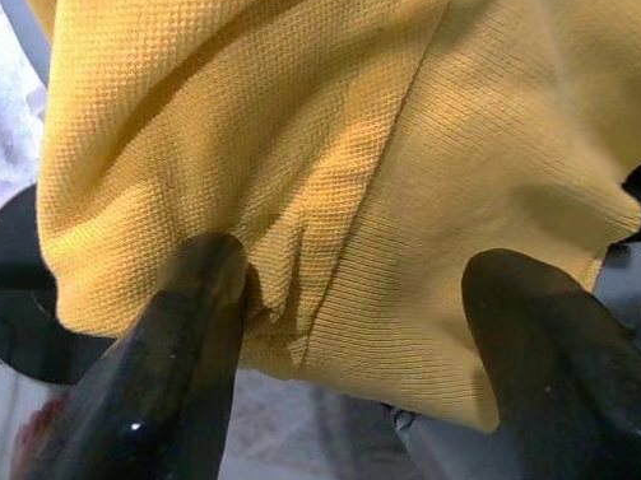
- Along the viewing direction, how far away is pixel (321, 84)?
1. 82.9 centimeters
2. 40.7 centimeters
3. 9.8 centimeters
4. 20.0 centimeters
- 3.
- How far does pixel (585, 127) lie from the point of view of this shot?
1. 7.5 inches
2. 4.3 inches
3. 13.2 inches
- 2.
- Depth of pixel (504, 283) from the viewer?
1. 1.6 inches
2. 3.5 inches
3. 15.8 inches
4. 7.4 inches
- 2.
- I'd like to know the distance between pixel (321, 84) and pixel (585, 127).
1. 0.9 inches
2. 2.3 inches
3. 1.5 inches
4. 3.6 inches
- 2.
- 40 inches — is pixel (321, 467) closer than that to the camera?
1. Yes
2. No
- 1.
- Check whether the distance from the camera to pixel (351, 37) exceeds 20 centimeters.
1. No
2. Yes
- 1.
